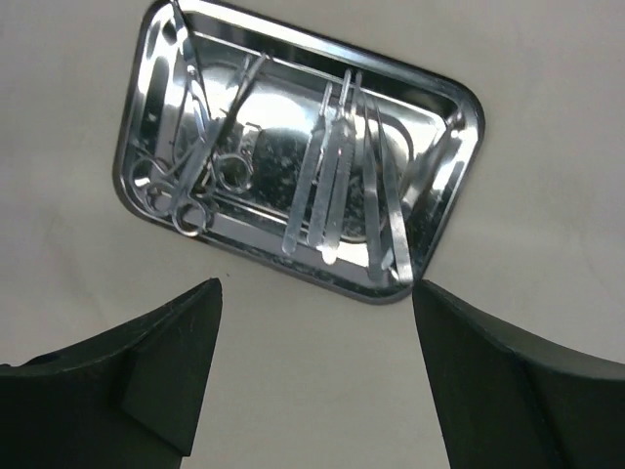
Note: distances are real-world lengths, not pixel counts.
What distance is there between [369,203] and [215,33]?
159mm

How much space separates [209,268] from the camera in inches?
12.15

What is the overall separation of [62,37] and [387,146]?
253 millimetres

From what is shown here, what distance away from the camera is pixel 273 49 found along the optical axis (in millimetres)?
260

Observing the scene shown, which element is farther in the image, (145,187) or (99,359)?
(145,187)

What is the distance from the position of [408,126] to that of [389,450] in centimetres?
26.5

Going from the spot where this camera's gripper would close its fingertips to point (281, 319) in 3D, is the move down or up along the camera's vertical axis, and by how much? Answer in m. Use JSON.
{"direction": "down", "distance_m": 0.045}

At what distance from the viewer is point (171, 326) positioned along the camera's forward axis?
0.319ft

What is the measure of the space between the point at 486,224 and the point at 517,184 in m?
0.03

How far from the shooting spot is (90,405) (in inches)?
2.50

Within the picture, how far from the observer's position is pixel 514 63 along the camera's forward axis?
24.6cm

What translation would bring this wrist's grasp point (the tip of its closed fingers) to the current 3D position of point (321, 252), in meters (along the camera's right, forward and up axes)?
(0.002, 0.141, 0.009)

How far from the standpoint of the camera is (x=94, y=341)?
0.09m

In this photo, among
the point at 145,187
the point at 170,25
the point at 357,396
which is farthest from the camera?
the point at 357,396

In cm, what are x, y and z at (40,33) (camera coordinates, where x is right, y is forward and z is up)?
(-20.9, 28.4, 15.4)

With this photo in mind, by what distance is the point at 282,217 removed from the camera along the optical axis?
288 millimetres

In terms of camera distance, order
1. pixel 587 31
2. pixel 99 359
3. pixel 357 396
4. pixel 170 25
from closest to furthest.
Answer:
pixel 99 359 < pixel 587 31 < pixel 170 25 < pixel 357 396

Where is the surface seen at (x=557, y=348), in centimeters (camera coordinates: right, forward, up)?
(5.0, 8.1, -2.3)

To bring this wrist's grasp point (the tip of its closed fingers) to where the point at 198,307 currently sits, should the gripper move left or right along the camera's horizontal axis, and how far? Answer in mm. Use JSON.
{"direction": "left", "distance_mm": 36}

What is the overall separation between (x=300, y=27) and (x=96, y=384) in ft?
0.84

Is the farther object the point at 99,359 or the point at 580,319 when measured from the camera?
the point at 580,319

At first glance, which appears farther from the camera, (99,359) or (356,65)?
(356,65)

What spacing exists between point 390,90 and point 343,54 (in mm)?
39

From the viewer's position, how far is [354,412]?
32.1 cm

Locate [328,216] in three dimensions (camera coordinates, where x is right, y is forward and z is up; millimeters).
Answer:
(6, 283, 18)

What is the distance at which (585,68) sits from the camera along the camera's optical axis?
24.1cm

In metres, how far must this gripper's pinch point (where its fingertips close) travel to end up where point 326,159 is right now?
0.14
